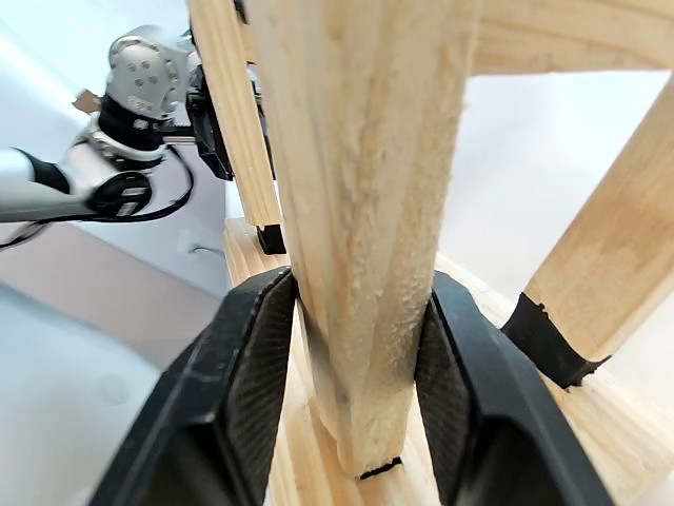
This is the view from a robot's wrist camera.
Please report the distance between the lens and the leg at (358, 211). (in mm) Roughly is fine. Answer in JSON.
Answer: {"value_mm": 57}
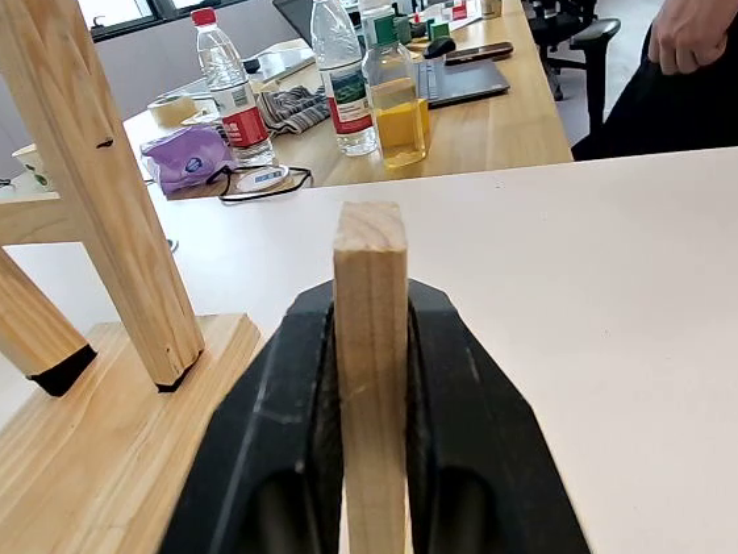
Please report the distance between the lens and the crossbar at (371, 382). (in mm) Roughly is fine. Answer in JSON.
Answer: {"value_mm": 76}
